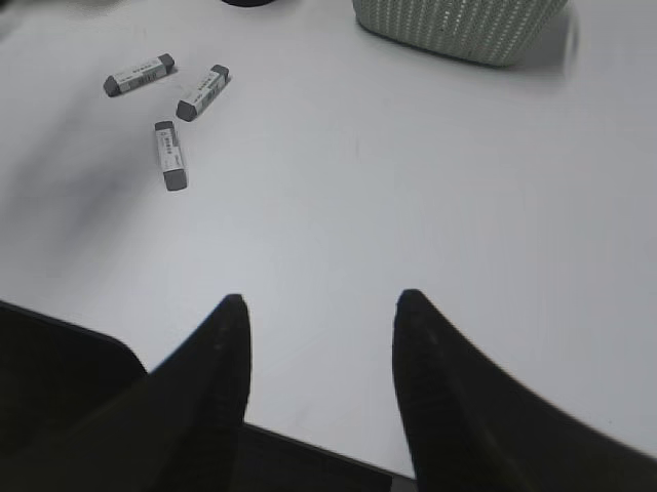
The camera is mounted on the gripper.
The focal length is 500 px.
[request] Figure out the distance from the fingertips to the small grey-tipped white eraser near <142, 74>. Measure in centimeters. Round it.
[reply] 38
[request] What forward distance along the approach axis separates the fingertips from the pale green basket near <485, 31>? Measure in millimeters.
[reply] 364
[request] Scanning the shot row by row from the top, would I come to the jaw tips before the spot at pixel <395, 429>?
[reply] yes
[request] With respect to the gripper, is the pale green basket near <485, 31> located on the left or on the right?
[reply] right
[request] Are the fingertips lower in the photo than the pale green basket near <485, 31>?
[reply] yes
